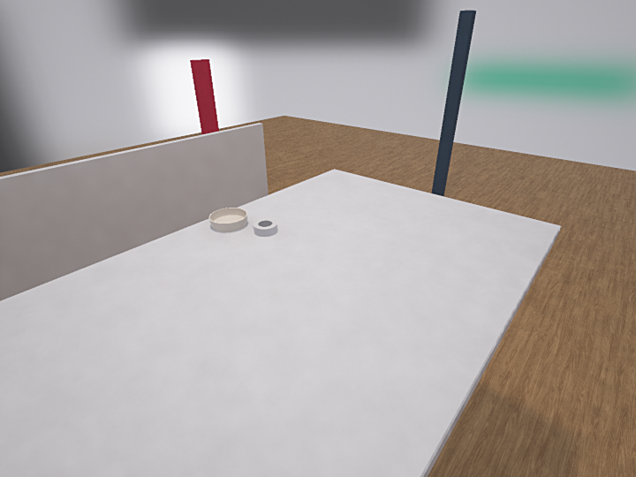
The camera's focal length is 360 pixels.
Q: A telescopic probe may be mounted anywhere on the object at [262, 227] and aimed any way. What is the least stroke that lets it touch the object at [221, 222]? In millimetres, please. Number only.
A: 26
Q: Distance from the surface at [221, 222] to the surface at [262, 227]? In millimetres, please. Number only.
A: 119
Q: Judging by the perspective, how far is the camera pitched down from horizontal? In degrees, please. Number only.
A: 29
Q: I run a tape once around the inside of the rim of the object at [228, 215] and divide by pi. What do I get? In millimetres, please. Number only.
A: 83
